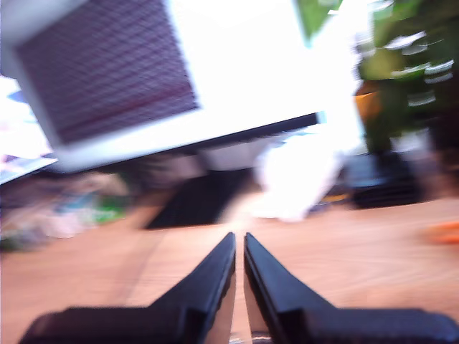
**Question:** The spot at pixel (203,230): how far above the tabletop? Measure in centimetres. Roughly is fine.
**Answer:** Its height is 0cm.

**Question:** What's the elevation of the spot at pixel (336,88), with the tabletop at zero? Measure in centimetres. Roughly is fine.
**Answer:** Its height is 11cm.

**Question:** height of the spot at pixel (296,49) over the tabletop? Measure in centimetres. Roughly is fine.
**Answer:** It's 20cm up.

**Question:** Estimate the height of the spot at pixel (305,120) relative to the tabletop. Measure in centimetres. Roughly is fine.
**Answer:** Its height is 12cm.

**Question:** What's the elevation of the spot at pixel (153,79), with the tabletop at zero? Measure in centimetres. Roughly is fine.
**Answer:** Its height is 23cm.

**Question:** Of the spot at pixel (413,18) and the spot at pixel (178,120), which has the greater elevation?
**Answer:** It's the spot at pixel (413,18).

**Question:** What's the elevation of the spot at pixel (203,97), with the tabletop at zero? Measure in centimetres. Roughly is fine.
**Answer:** Its height is 18cm.

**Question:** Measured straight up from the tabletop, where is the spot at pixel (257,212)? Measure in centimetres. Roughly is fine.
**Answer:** It's 0cm up.

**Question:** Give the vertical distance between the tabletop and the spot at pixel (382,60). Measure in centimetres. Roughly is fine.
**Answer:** Its height is 16cm.

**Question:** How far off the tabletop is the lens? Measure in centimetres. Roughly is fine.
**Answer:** It's 25cm up.

